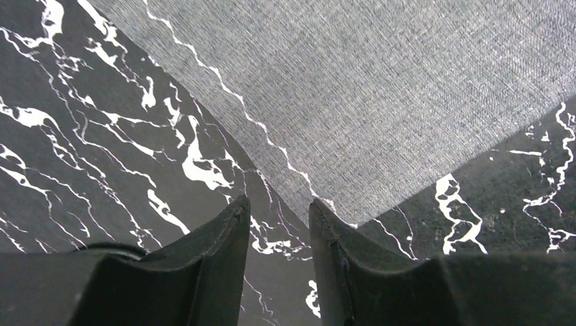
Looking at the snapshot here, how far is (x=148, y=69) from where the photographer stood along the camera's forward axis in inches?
7.61

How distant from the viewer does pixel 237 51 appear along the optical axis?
0.180 metres

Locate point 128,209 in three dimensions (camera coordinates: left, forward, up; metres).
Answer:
(0.127, 0.242, -0.036)

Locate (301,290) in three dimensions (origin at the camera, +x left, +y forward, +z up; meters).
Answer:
(-0.016, 0.246, -0.105)

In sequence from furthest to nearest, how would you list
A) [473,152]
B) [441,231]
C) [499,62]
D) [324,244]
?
[441,231] > [473,152] > [499,62] > [324,244]

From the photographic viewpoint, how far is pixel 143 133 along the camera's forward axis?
0.695 ft

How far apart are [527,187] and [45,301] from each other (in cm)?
23.6

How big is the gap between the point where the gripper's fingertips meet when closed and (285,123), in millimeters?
63

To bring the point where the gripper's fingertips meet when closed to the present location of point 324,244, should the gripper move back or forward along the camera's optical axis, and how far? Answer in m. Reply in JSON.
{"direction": "back", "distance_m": 0.059}

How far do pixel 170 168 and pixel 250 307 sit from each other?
0.470 ft

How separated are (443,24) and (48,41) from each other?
0.249 metres

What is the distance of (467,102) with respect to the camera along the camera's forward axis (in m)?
0.170

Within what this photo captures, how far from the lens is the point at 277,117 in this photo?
192 mm

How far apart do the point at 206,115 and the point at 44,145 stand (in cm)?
14.2

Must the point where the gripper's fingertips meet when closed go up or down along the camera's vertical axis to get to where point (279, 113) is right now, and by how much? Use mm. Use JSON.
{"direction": "up", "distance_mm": 52}

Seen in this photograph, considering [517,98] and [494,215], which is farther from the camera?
[494,215]

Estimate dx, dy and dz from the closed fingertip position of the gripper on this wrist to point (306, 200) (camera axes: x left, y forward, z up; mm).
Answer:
(-20, 62, -7)

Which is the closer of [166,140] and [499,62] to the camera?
[499,62]

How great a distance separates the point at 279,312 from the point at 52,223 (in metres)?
0.219

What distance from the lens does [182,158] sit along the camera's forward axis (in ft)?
0.706

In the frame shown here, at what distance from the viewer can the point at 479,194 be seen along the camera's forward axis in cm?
19.0

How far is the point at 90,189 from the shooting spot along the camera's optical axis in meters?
0.240

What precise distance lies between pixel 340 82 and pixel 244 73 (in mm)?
60

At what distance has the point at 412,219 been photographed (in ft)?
0.671

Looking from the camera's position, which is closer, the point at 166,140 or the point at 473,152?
the point at 473,152

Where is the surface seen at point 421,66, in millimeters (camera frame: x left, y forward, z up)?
(-79, 167, 57)

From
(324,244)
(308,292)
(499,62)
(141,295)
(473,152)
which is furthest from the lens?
(308,292)
